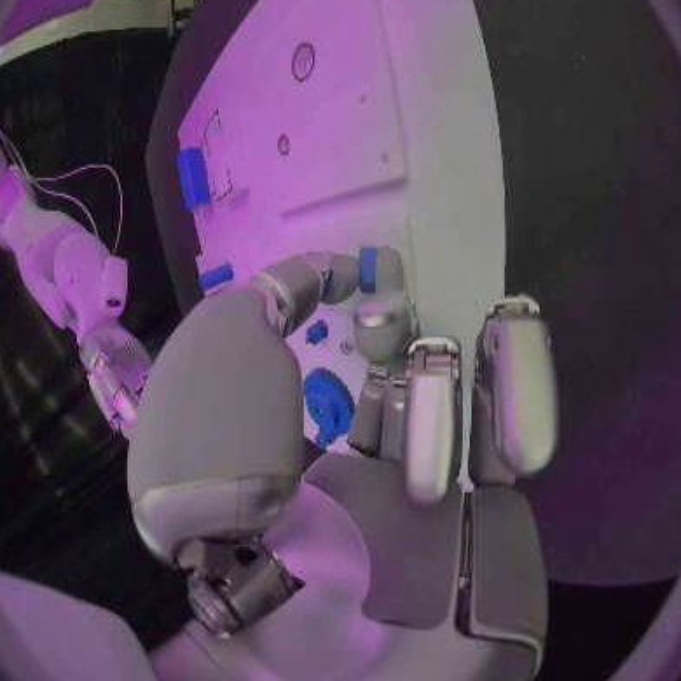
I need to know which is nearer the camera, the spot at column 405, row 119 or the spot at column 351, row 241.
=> spot at column 405, row 119
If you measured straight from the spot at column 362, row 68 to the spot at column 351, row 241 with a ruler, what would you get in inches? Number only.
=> 3.5
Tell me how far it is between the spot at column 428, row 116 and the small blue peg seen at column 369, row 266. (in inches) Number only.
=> 3.0
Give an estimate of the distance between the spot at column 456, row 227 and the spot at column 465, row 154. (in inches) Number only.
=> 1.3
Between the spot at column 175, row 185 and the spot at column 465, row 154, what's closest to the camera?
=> spot at column 465, row 154
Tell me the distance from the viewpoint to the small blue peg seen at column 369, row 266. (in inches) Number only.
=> 5.2
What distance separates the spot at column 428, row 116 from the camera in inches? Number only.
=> 3.9
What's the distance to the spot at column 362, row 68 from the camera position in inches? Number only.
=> 4.0
